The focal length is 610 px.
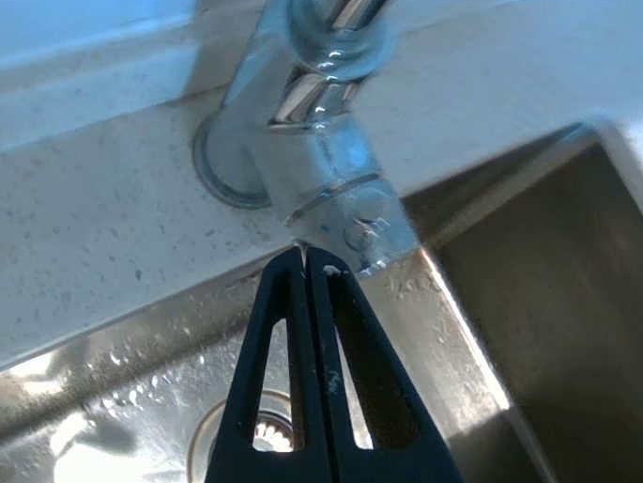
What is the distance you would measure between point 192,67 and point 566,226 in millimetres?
280

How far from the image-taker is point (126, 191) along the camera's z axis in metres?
0.303

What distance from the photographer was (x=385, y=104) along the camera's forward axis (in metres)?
0.396

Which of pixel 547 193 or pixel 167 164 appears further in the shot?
pixel 547 193

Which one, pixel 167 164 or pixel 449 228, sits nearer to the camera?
pixel 167 164

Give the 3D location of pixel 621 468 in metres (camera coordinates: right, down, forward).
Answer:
(0.224, 0.170, 0.465)

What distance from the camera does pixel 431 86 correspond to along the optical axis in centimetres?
41.4

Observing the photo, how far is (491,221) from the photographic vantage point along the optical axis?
492mm

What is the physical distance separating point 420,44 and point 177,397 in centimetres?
32.6

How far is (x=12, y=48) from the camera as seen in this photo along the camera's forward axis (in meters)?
0.250

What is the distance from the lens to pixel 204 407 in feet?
1.643

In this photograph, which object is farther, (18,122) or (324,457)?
(18,122)

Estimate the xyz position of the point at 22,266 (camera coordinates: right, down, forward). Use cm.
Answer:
(-14.1, 1.1, 27.4)

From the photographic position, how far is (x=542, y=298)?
474 millimetres

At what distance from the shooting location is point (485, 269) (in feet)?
1.683

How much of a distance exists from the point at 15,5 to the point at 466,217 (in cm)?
36.9

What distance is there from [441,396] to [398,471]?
47.1 cm
